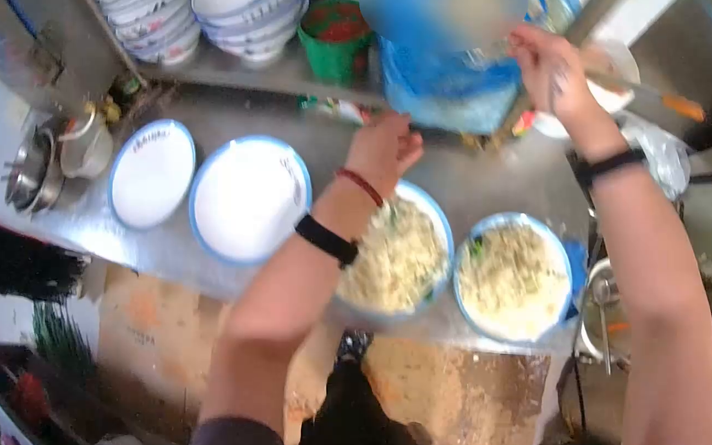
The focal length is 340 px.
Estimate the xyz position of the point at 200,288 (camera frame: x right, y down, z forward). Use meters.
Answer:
(-0.300, 0.121, 0.588)

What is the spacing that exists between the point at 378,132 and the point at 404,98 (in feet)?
0.557

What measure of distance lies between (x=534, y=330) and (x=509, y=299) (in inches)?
3.25

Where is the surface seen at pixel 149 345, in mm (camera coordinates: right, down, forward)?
(-986, 546, 1282)

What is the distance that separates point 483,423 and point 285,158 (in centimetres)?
134.6

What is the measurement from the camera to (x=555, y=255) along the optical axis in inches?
22.04

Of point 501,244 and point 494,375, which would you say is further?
point 494,375

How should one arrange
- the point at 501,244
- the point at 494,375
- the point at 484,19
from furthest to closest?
the point at 494,375 > the point at 501,244 > the point at 484,19

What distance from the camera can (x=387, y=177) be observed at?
0.379 meters

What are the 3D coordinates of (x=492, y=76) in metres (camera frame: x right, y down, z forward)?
(0.185, -0.208, 0.417)

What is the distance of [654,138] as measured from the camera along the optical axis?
73.8 centimetres

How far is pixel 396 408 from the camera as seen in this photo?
1.260 m

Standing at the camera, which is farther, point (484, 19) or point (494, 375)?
point (494, 375)

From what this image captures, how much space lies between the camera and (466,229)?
25.12 inches

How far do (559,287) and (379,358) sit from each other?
0.921 metres

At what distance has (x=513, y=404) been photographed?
1.227 meters

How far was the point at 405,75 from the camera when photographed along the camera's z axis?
0.473 m

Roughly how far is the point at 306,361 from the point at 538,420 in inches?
42.50

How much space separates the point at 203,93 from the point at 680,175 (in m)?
1.369

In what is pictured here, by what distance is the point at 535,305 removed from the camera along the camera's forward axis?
534 millimetres

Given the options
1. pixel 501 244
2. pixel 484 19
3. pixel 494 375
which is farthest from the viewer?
pixel 494 375

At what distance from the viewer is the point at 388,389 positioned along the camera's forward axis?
4.154 ft
